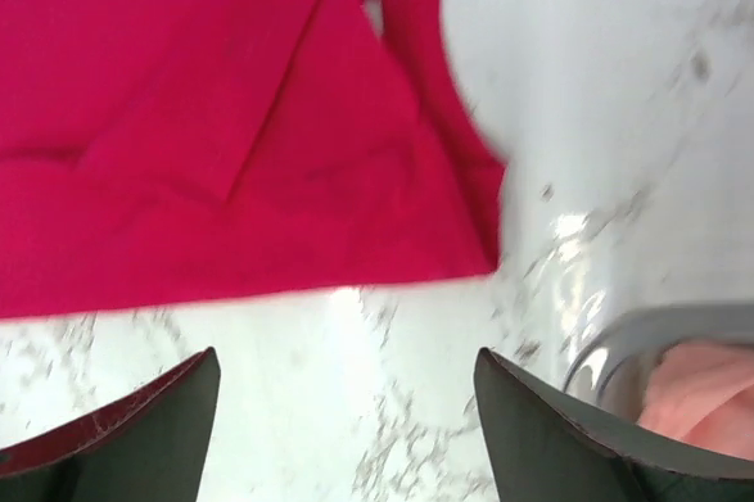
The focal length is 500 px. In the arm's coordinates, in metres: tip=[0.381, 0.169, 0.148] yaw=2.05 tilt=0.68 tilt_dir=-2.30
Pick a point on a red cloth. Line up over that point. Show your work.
Red cloth: pixel (158, 144)
Going straight down, the gripper lands at: (413, 277)
Gap right in the image ≈ -0.153 m
Gap up in the image ≈ 0.072 m
Image right, in the arm's axes = (cos(yaw), sin(yaw)) = (cos(2.05), sin(2.05)) = (-0.461, 0.887)
Image up, in the arm's axes = (-sin(yaw), cos(yaw)) = (-0.887, -0.461)
Move = gap right × image right + gap up × image up = -0.153 × (-0.461, 0.887) + 0.072 × (-0.887, -0.461) = (0.007, -0.169) m
New position = tip + move = (0.381, 0.169) + (0.007, -0.169) = (0.388, 0.000) m
Distance to move = √(0.007² + (-0.169)²) = 0.169 m
Lined up before the move (within 0.02 m)? 0.169 ≥ 0.02, so no
